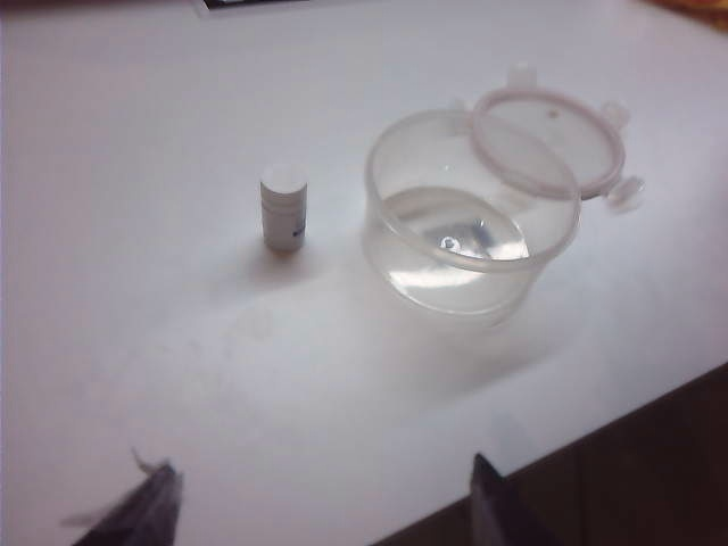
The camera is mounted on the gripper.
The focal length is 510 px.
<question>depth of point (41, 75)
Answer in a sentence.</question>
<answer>The camera is 19.1 in from point (41, 75).</answer>
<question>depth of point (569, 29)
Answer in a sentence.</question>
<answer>The camera is 26.1 in from point (569, 29).</answer>
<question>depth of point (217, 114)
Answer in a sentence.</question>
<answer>The camera is 19.1 in from point (217, 114).</answer>
